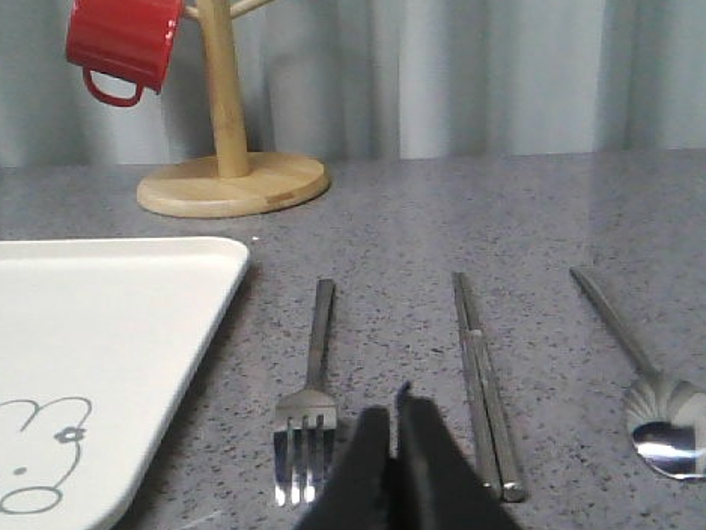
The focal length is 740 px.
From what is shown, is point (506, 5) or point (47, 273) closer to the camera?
point (47, 273)

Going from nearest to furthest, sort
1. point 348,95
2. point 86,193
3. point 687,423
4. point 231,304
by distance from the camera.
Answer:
point 687,423
point 231,304
point 86,193
point 348,95

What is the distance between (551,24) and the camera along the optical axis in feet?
2.032

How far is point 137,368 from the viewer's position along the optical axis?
343 mm

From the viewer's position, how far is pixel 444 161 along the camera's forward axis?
0.651 meters

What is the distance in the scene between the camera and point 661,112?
2.121ft

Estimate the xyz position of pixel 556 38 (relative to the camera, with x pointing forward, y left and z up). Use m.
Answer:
(0.624, -0.173, 0.193)

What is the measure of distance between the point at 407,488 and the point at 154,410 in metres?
0.241

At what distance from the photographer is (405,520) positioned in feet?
0.296

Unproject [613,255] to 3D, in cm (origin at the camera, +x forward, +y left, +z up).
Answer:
(43.7, -15.5, 0.6)

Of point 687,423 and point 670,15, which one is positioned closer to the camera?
point 687,423

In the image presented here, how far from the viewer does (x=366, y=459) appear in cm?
9.4

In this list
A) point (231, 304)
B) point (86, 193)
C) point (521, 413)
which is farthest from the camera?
point (86, 193)

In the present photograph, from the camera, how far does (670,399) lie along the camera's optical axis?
281 millimetres

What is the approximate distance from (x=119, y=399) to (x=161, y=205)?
0.255 metres

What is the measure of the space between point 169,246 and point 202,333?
13.3 centimetres

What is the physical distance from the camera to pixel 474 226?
1.624 feet

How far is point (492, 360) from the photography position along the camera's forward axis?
334mm

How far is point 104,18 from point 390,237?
0.790 ft

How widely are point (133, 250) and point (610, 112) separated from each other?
1.390 feet

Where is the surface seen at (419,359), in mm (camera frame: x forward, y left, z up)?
(339, -30, -43)

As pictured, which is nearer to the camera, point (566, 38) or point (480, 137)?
point (566, 38)

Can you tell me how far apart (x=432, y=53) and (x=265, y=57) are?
0.478ft
